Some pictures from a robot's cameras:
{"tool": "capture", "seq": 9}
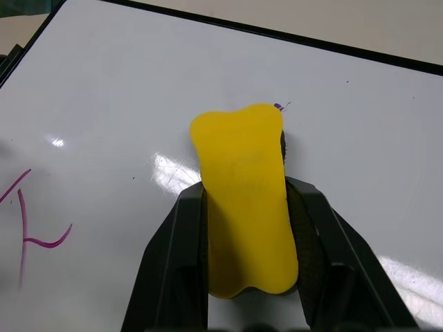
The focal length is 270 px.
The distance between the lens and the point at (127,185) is 138 millimeters.
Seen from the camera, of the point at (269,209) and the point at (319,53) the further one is the point at (319,53).
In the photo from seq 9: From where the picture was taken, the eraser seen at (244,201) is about 90 millimeters away.
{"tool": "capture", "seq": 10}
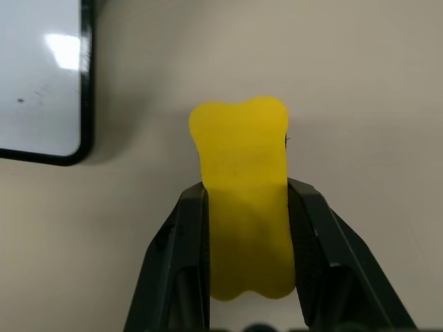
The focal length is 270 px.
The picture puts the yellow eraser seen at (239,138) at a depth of 91 millimeters.
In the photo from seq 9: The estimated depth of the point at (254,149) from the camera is 97 millimeters.
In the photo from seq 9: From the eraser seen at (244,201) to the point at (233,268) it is 21 millimeters.
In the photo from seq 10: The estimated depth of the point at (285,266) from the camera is 83 millimeters.
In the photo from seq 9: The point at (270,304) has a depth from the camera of 100 millimeters.
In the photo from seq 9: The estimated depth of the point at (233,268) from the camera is 86 millimeters.
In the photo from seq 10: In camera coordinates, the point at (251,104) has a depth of 92 millimeters.
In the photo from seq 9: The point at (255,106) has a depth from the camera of 104 millimeters.
